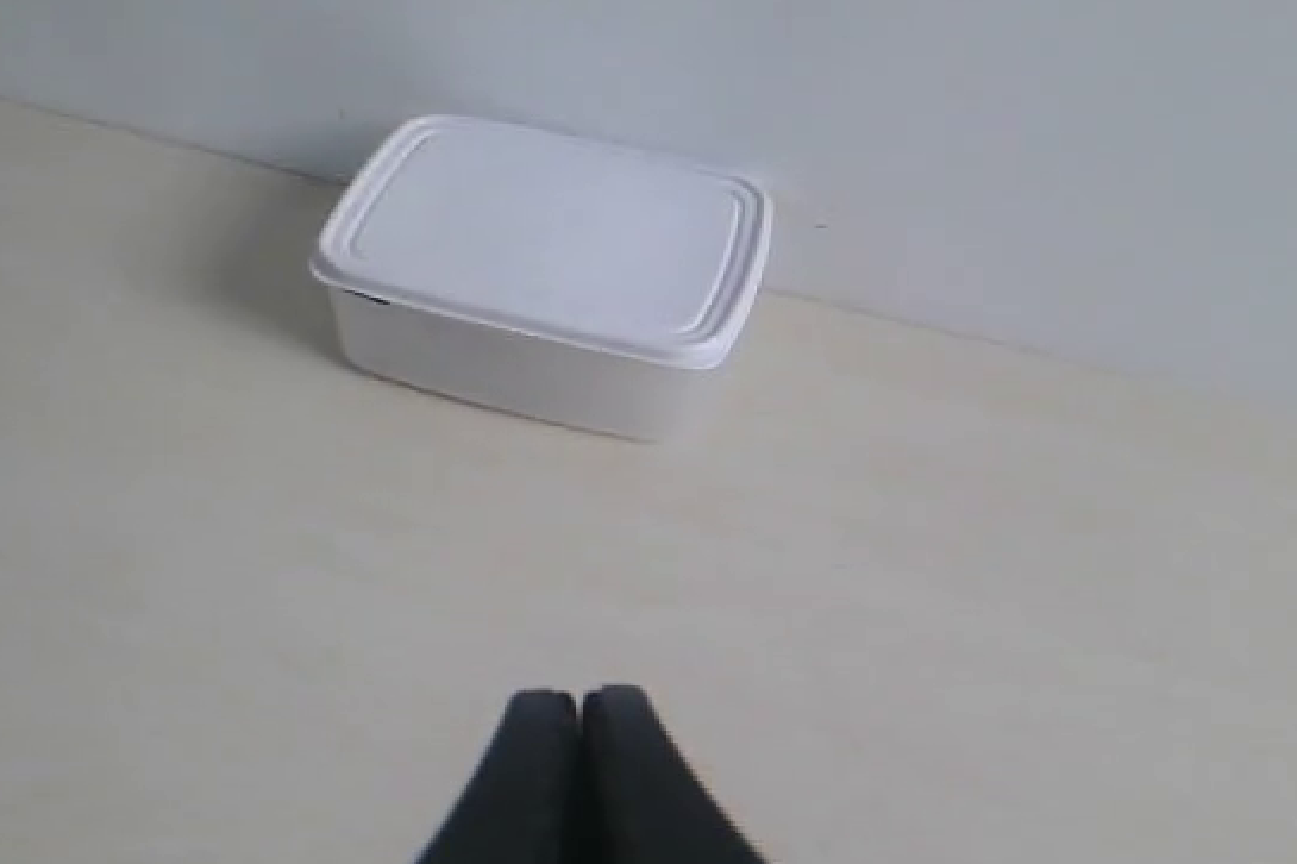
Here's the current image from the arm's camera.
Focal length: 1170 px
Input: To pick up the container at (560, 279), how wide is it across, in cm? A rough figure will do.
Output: The container at (560, 279): about 19 cm.
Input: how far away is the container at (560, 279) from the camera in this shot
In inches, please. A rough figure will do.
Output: About 20 in from the camera.
